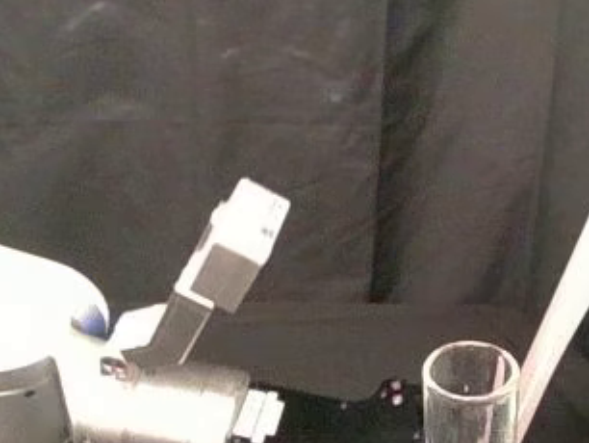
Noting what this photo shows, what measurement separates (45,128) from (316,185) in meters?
0.28

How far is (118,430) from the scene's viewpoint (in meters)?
0.40

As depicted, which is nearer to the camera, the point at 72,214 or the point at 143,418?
the point at 143,418

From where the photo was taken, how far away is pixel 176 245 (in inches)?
33.31

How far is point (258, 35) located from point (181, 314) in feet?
1.57

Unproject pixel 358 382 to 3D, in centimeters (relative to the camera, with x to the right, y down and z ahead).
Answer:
(6.1, 15.1, 70.8)

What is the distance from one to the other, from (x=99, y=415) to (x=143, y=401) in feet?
0.07

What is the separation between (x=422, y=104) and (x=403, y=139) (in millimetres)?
43

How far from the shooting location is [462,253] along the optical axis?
865 mm

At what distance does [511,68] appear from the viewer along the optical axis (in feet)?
2.59

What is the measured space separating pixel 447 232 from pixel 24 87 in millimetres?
462

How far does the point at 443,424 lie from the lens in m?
0.12

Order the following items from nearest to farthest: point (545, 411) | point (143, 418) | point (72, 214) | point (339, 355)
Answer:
point (143, 418)
point (545, 411)
point (339, 355)
point (72, 214)

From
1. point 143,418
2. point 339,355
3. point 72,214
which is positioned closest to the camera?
point 143,418

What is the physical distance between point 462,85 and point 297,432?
0.51 metres

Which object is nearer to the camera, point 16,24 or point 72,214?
point 16,24

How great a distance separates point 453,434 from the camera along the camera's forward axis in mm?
122

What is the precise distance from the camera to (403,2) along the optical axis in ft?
2.53

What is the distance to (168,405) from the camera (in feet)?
1.30

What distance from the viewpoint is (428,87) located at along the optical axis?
0.80 m

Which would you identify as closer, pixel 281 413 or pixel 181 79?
pixel 281 413

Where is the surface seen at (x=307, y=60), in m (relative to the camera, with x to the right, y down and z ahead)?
(0.015, -0.162, 0.777)

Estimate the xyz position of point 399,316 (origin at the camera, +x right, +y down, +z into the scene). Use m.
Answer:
(0.118, 0.107, 0.841)
